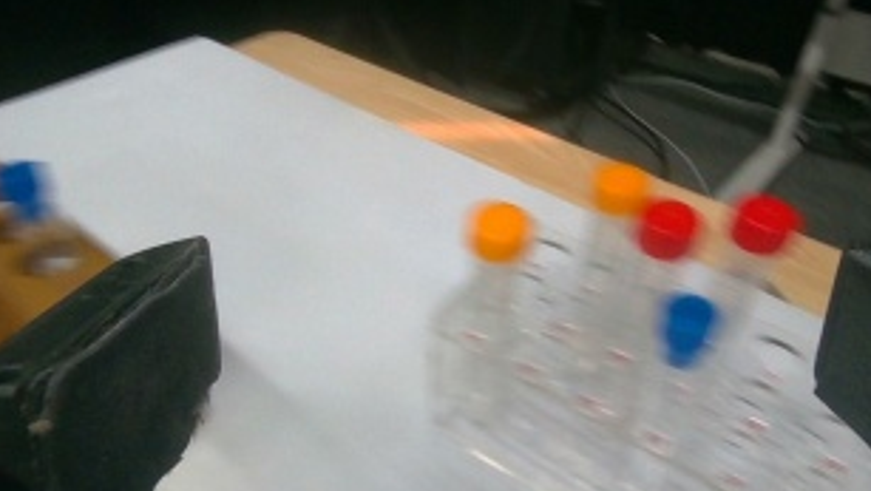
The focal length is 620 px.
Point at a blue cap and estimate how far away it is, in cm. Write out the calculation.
Pixel: (690, 313)
Edges: (684, 368), (692, 297)
Apparent size = sqrt((692 - 684)**2 + (368 - 297)**2) = 71 px
Physical size ~ 2.1 cm
Depth = focal length * physical size / apparent size = 620 * 2.1 / 71 = 18.3 cm
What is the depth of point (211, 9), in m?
1.387
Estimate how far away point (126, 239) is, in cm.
38.1
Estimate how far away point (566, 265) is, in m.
0.265
